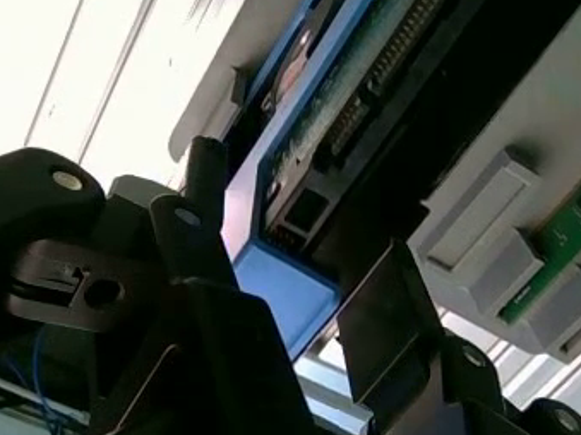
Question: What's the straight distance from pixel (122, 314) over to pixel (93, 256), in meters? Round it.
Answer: 0.01 meters

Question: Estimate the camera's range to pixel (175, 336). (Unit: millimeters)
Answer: 90 millimeters

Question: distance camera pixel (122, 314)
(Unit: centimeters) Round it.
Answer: 11 centimeters

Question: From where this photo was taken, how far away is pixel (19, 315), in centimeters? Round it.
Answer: 10 centimeters

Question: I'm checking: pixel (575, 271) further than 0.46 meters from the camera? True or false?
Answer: false

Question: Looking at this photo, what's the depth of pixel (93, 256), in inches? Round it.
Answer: 4 inches

